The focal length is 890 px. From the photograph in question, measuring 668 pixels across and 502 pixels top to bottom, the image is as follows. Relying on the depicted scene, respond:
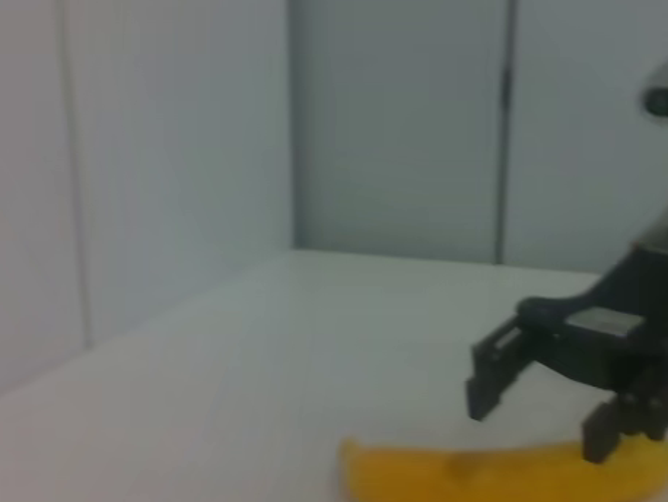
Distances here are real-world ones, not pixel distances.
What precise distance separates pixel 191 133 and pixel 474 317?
1.060 feet

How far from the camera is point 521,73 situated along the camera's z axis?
92.4 centimetres

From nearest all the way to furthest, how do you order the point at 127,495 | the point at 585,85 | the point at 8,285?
the point at 127,495, the point at 8,285, the point at 585,85

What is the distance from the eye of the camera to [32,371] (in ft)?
2.21

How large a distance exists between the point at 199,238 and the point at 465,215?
0.30m

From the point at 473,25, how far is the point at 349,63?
0.475 feet

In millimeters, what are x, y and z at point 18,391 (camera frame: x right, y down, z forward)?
(-220, 98, 625)

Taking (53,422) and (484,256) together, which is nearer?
(53,422)

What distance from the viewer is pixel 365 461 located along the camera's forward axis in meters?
0.48

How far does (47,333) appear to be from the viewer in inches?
27.35

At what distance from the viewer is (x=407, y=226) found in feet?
3.31

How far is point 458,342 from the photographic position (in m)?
0.69

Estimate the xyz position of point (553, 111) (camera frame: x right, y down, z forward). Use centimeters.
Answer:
(22.7, -14.5, 92.1)

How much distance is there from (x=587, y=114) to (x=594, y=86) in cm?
2.9

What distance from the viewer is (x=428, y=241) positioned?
1002mm

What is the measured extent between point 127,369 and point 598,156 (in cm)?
52.9

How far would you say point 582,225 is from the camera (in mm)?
935

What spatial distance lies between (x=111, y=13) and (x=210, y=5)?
0.510 ft

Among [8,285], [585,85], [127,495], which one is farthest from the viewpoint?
[585,85]

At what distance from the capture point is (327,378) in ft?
2.06

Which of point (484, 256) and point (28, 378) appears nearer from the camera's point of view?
point (28, 378)

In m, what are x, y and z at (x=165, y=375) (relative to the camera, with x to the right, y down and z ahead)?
(-0.121, 0.090, 0.642)

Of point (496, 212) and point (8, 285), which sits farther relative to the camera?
point (496, 212)
